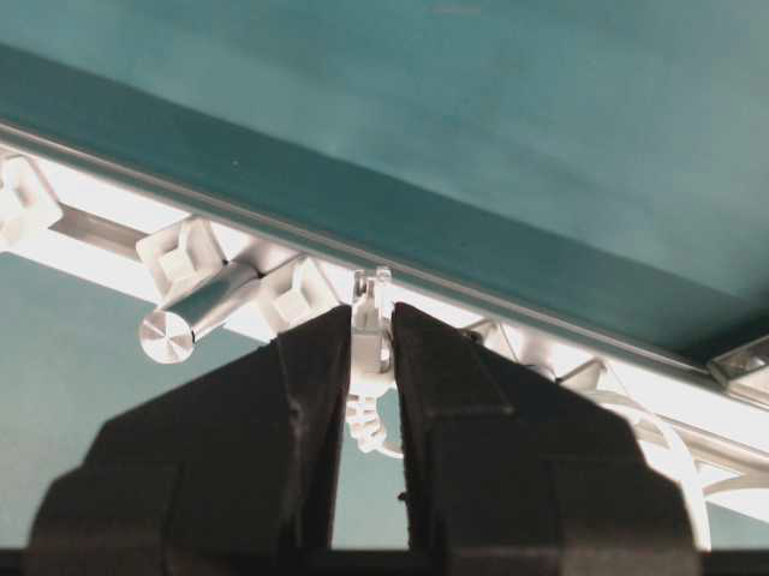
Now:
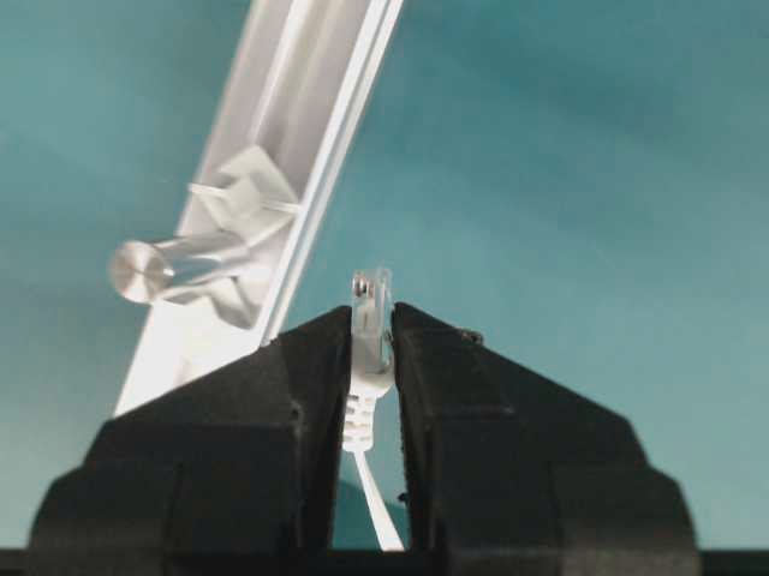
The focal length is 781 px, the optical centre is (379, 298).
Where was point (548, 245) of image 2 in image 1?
out of view
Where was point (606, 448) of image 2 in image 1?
on the gripper
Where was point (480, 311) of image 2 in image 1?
out of view
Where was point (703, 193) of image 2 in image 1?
out of view
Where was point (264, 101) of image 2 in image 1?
out of view
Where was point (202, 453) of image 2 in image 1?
on the gripper
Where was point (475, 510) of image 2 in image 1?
on the gripper
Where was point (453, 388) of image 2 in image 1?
on the gripper
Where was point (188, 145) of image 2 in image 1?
out of view
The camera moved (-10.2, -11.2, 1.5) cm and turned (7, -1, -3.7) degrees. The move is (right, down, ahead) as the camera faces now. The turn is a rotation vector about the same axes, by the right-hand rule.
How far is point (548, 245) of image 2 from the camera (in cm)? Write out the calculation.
In image 1: out of view, so can't triangulate
Depth by eye ~ 21.6 cm
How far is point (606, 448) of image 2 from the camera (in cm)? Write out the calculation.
In image 1: it moves with the camera, so can't triangulate
Depth by eye ~ 8.2 cm
